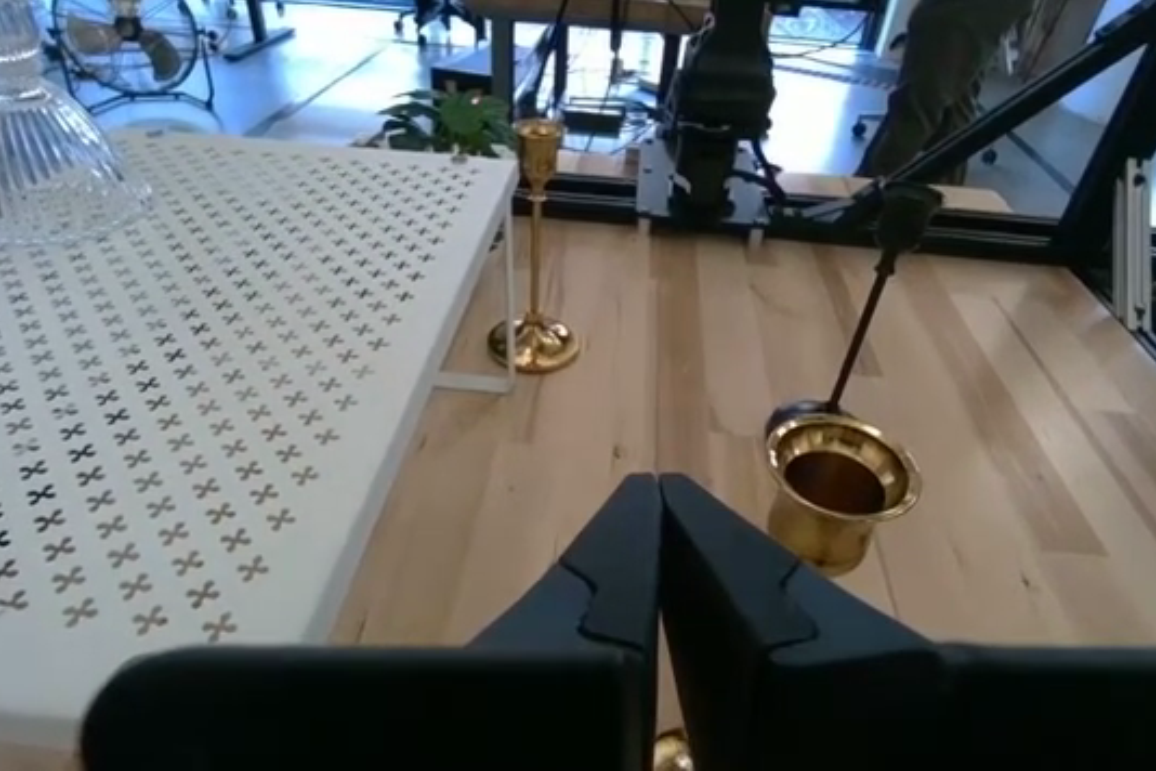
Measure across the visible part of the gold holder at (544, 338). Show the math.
Actual span ≈ 16.9 cm
Opposite edges: (533, 120), (533, 373)
Span in pixels = 373 - 120 = 253 px
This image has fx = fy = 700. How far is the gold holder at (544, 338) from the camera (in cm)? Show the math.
Distance from the camera = focal length × actual span / span in pixels = 700 × 16.9 / 253 = 46.8 cm
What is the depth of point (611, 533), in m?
0.082
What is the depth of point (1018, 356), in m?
0.556
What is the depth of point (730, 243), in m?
0.683
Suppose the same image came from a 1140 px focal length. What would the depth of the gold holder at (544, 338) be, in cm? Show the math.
Distance from the camera = focal length × actual span / span in pixels = 1140 × 16.9 / 253 = 76.2 cm
